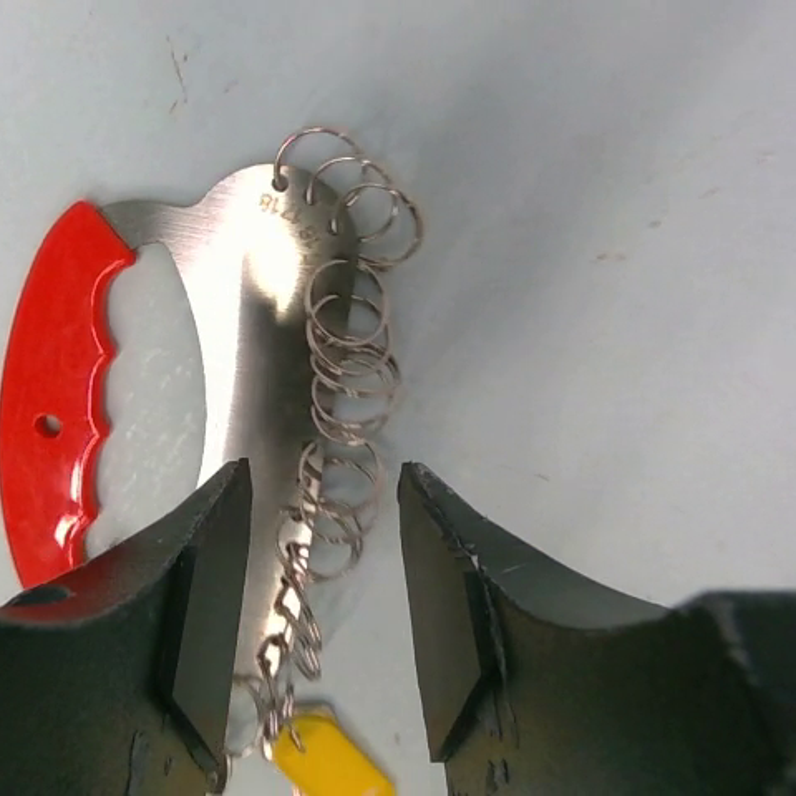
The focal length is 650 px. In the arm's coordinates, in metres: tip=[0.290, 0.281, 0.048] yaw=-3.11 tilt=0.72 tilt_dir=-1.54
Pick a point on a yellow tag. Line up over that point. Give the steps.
Yellow tag: at (330, 766)
Where the gripper would land: (326, 442)
Error right in the picture ≈ 0.001 m
Error up in the picture ≈ -0.101 m
Picture right, in the arm's axes = (cos(yaw), sin(yaw)) = (cos(-3.11), sin(-3.11)) = (-1.000, -0.032)
Picture up, in the arm's axes = (-sin(yaw), cos(yaw)) = (0.032, -1.000)
Move = error right × picture right + error up × picture up = 0.001 × (-1.000, -0.032) + (-0.101) × (0.032, -1.000) = (-0.004, 0.101) m
Target = tip + move = (0.290, 0.281) + (-0.004, 0.101) = (0.286, 0.382) m
Distance to move = √((-0.004)² + 0.101²) = 0.101 m
Lined up already (within 0.02 m)? 0.101 ≥ 0.02, so no
